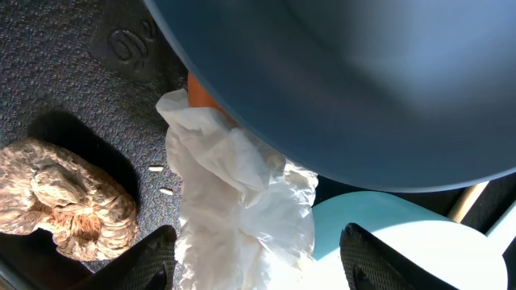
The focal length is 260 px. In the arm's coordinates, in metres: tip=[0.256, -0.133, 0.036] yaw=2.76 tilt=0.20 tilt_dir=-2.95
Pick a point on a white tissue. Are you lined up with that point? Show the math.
White tissue: at (234, 200)
Where the gripper would land: (257, 238)
Error right in the image: about -0.009 m
Error up in the image: about 0.021 m
Image right, in the arm's axes = (cos(yaw), sin(yaw)) = (cos(2.76), sin(2.76)) = (-0.928, 0.372)
Image up, in the arm's axes = (-sin(yaw), cos(yaw)) = (-0.372, -0.928)
Move = error right * image right + error up * image up = -0.009 * (-0.928, 0.372) + 0.021 * (-0.372, -0.928) = (0.001, -0.023) m
Goal = tip + move = (0.256, -0.133) + (0.001, -0.023) = (0.257, -0.156) m
Distance to move = sqrt(0.001^2 + (-0.023)^2) = 0.023 m
Lined up (within 0.02 m)? 0.023 >= 0.02, so no
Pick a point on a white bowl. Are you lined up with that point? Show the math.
White bowl: at (403, 241)
Where the gripper would land: (257, 238)
Error right in the image: about 0.060 m
Error up in the image: about -0.008 m
Image right, in the arm's axes = (cos(yaw), sin(yaw)) = (cos(2.76), sin(2.76)) = (-0.928, 0.372)
Image up, in the arm's axes = (-sin(yaw), cos(yaw)) = (-0.372, -0.928)
Move = error right * image right + error up * image up = 0.060 * (-0.928, 0.372) + (-0.008) * (-0.372, -0.928) = (-0.053, 0.030) m
Goal = tip + move = (0.256, -0.133) + (-0.053, 0.030) = (0.203, -0.103) m
Distance to move = sqrt((-0.053)^2 + 0.030^2) = 0.061 m
Lined up (within 0.02 m)? 0.061 >= 0.02, so no
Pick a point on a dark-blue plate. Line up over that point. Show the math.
Dark-blue plate: at (364, 80)
Where the gripper would land: (257, 238)
Error right in the image: about 0.057 m
Error up in the image: about 0.052 m
Image right, in the arm's axes = (cos(yaw), sin(yaw)) = (cos(2.76), sin(2.76)) = (-0.928, 0.372)
Image up, in the arm's axes = (-sin(yaw), cos(yaw)) = (-0.372, -0.928)
Move = error right * image right + error up * image up = 0.057 * (-0.928, 0.372) + 0.052 * (-0.372, -0.928) = (-0.072, -0.027) m
Goal = tip + move = (0.256, -0.133) + (-0.072, -0.027) = (0.184, -0.160) m
Distance to move = sqrt((-0.072)^2 + (-0.027)^2) = 0.077 m
Lined up before the move (within 0.02 m)? 0.077 >= 0.02, so no
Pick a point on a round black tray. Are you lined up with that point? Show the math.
Round black tray: at (48, 72)
Where the gripper would land: (257, 238)
Error right in the image: about -0.079 m
Error up in the image: about 0.055 m
Image right, in the arm's axes = (cos(yaw), sin(yaw)) = (cos(2.76), sin(2.76)) = (-0.928, 0.372)
Image up, in the arm's axes = (-sin(yaw), cos(yaw)) = (-0.372, -0.928)
Move = error right * image right + error up * image up = -0.079 * (-0.928, 0.372) + 0.055 * (-0.372, -0.928) = (0.053, -0.080) m
Goal = tip + move = (0.256, -0.133) + (0.053, -0.080) = (0.309, -0.213) m
Distance to move = sqrt(0.053^2 + (-0.080)^2) = 0.096 m
Lined up (within 0.02 m)? 0.096 >= 0.02, so no
